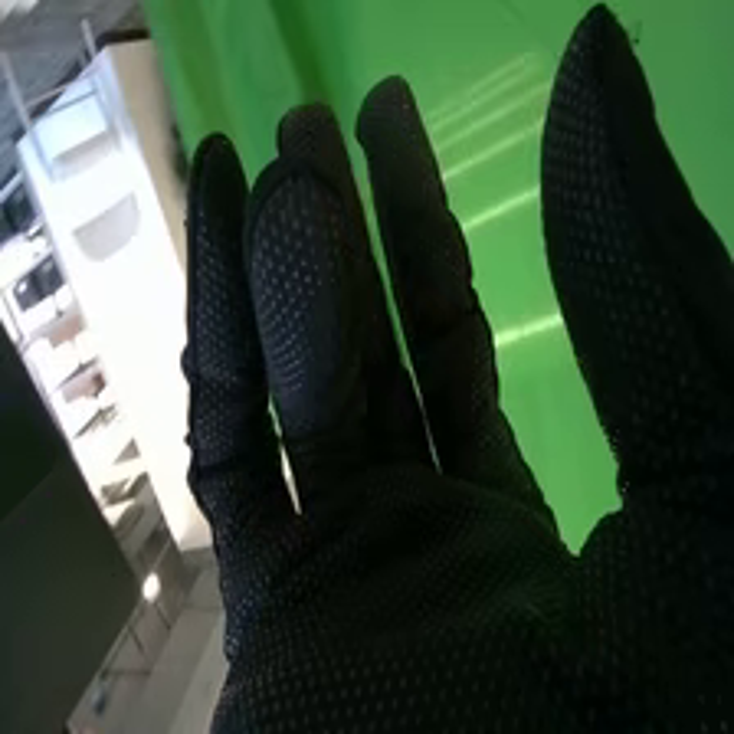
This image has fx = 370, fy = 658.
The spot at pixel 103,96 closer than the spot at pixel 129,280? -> yes
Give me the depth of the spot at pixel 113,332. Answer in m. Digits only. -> 3.37
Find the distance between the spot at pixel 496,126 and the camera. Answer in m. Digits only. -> 0.69
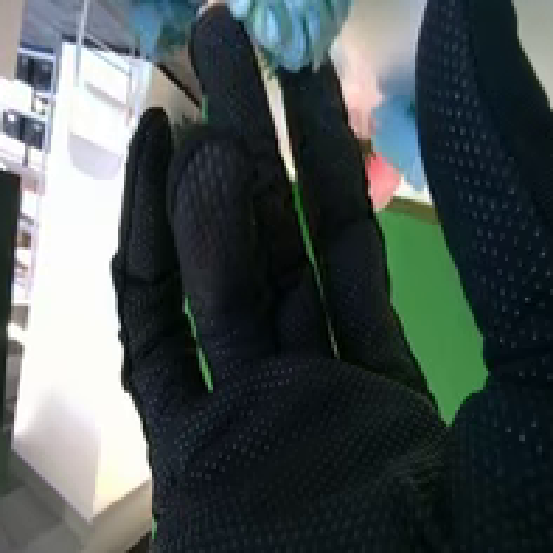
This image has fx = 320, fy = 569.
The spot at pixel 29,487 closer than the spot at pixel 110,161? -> no
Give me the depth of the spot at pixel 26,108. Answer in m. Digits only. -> 4.57
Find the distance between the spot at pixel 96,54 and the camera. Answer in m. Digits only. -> 3.12
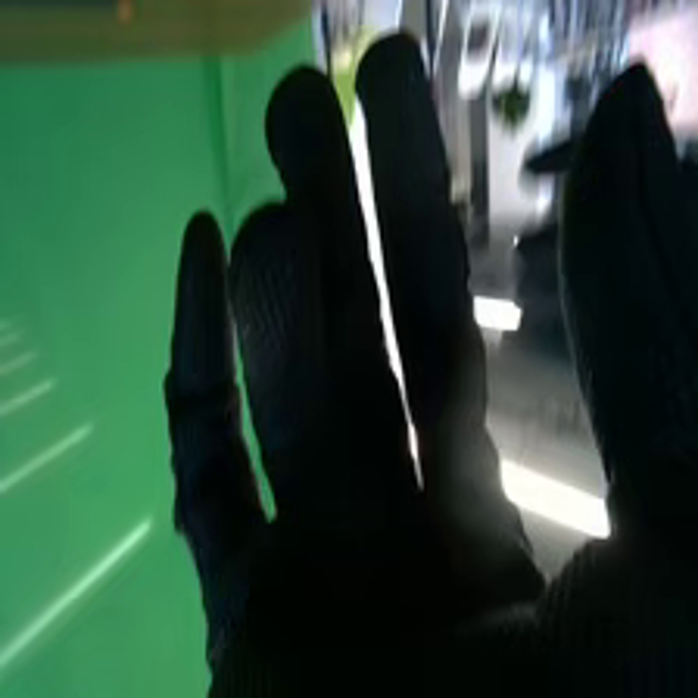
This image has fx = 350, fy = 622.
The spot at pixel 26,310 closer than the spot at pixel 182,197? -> yes
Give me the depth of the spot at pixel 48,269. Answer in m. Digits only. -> 0.67
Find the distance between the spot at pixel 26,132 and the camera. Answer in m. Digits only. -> 0.64
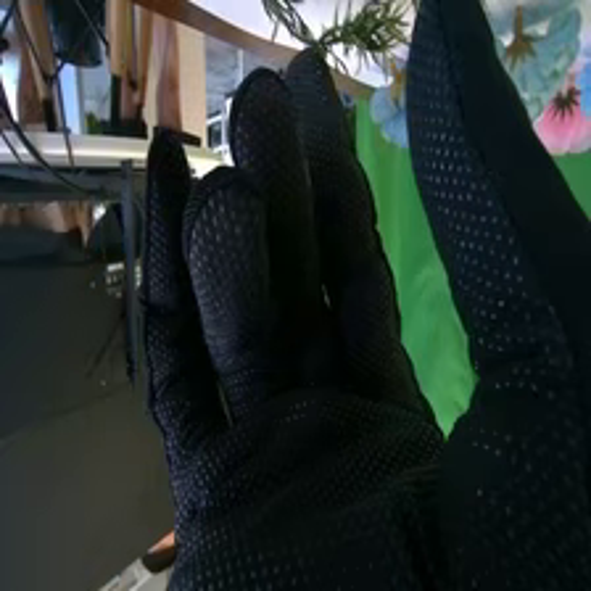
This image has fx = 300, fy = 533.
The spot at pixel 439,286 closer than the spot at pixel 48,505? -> no
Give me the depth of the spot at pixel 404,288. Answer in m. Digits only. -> 0.94
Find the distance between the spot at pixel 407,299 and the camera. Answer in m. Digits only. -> 0.94
